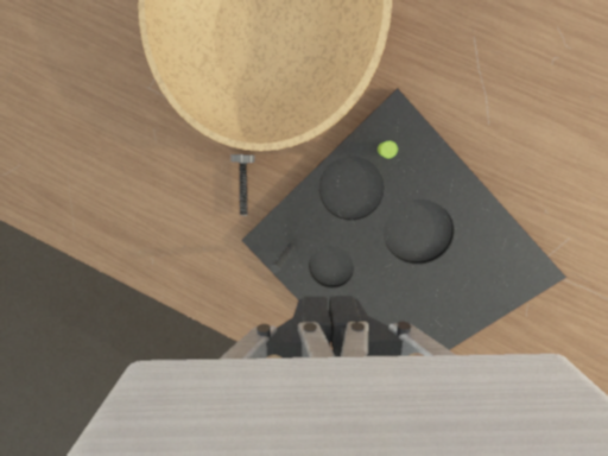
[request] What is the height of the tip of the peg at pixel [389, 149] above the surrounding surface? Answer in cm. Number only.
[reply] 5.6
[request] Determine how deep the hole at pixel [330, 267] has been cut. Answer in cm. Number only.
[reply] 0.6
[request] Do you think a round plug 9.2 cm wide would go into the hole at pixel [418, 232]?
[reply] nope
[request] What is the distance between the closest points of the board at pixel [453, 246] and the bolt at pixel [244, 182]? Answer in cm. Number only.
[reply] 1.2
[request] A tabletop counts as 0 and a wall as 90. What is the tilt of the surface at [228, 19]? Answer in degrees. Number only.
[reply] 0
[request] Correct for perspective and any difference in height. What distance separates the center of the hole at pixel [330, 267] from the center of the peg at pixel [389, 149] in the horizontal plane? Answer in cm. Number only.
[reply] 10.5
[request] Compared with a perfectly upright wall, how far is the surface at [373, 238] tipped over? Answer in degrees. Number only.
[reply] 90
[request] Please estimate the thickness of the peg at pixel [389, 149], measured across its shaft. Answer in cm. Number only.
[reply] 0.9
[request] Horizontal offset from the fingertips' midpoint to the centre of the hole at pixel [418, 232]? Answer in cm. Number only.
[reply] 5.5
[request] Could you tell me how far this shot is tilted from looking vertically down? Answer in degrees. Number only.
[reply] 18
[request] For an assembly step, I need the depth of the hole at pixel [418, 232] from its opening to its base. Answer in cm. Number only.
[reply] 0.7
